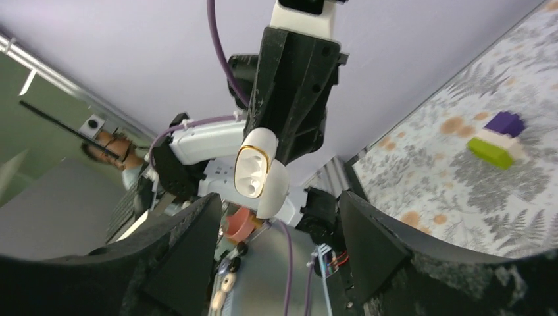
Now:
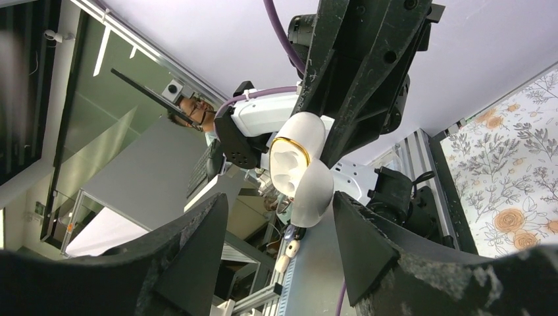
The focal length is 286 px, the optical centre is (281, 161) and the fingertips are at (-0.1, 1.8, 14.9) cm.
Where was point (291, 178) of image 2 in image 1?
[252, 181]
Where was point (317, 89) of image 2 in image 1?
[265, 112]
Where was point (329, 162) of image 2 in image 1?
[283, 164]
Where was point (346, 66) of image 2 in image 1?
[283, 95]
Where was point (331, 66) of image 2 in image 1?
[272, 95]
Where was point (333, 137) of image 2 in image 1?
[282, 147]
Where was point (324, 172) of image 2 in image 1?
[283, 170]
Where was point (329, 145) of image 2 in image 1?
[279, 153]
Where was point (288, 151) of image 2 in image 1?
[252, 157]
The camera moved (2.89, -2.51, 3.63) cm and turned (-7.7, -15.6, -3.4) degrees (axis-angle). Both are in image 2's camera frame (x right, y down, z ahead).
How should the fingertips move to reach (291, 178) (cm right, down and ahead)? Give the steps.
Match in image 1: (252, 181)
Lens distortion: small
Corrected for the turn = (252, 181) rotated by (7.7, 15.6, 3.4) degrees = (331, 143)
Disparity in x = 331 − 291 = 40 px
Pixels from centre = 331 − 281 = 50 px
Depth = (focal length × move right − pixels from centre × move ahead) / disparity = (286 × 2.89 − 50 × 3.63) / 40 = (826.54 − 181.5) / 40 = 645.04 / 40 = 16.1 cm
Right of the camera = (x − centre x) × depth / focal length = (291 − 281) × 16.1 / 286 = 0.6 cm
Down from the camera = (y − centre y) × depth / focal length = (178 − 161) × 16.1 / 286 = 1.0 cm
From the fingertips = (right, down, depth) − fingertips = (0.6, 1.0, 16.1) − (-0.1, 1.8, 14.9) = (0.7, -0.8, 1.2) cm
Would the fingertips close on that exact spot? maybe
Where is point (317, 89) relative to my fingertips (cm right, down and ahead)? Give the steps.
Match in image 1: (265, 112)
Lens distortion: small
Corrected for the turn = (265, 112) rotated by (7.7, 15.6, 3.4) degrees = (349, 71)
Disparity in x = 349 − 317 = 32 px
Pixels from centre = 349 − 281 = 68 px
Depth = (focal length × move right − pixels from centre × move ahead) / disparity = (286 × 2.89 − 68 × 3.63) / 32 = (826.54 − 246.84) / 32 = 579.7 / 32 = 18.1 cm
Right of the camera = (x − centre x) × depth / focal length = (317 − 281) × 18.1 / 286 = 2.3 cm
Down from the camera = (y − centre y) × depth / focal length = (89 − 161) × 18.1 / 286 = -4.6 cm
From the fingertips = (right, down, depth) − fingertips = (2.3, -4.6, 18.1) − (-0.1, 1.8, 14.9) = (2.4, -6.4, 3.2) cm
Would the fingertips close on that exact spot? no
